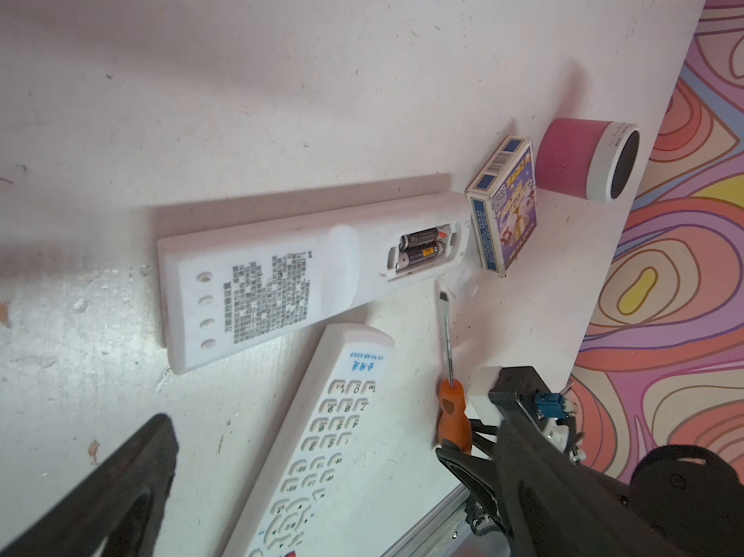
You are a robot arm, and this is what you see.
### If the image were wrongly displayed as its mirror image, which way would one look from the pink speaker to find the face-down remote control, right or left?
right

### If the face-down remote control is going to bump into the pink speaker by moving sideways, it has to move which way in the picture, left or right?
right

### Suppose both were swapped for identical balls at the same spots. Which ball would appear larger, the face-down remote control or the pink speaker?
the face-down remote control

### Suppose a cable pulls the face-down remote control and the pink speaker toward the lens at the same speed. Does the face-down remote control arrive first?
yes

